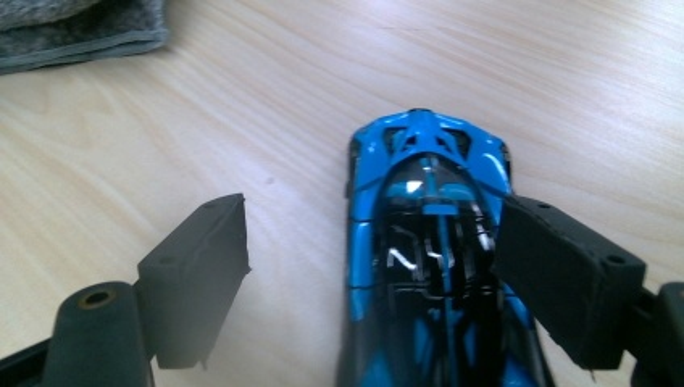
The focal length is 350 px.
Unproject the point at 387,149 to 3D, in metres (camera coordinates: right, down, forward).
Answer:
(0.019, -0.018, 0.147)

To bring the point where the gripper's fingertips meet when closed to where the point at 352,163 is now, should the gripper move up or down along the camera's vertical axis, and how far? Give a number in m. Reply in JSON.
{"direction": "up", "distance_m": 0.019}

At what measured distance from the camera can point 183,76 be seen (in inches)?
8.06

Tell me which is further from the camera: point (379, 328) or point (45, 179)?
point (45, 179)

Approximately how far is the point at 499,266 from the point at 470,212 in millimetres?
24

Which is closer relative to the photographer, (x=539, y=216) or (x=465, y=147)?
(x=539, y=216)

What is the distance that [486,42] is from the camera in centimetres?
20.9

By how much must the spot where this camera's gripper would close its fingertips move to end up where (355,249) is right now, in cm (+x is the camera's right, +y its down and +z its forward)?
(-0.4, 1.4, 1.5)

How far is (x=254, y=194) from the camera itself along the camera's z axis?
165mm

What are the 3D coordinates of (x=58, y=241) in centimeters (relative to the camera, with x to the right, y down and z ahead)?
(-12.8, 2.2, 15.8)

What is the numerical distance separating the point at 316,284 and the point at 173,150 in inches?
4.04

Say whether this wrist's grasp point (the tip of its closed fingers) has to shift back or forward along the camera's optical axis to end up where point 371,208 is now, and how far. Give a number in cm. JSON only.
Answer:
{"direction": "forward", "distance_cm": 2.1}

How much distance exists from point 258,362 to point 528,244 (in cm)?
10.3

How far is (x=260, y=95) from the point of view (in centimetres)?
19.5

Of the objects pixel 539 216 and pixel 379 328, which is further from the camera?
pixel 379 328

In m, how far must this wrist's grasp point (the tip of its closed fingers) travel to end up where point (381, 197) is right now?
0.02

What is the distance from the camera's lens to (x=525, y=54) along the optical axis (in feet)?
0.67

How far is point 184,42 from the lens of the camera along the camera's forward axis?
21.9 cm

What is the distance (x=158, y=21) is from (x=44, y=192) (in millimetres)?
112

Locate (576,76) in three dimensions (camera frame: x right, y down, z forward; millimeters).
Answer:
(130, -65, 193)

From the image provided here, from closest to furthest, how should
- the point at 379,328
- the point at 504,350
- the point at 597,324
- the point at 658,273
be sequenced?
the point at 597,324 → the point at 504,350 → the point at 379,328 → the point at 658,273

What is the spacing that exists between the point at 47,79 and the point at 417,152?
0.22 m

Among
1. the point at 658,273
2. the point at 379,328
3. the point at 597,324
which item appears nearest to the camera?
the point at 597,324

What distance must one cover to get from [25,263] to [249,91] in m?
0.13

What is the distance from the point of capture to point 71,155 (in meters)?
0.18

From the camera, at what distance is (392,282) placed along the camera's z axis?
0.12 m

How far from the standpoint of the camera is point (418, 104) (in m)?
0.19
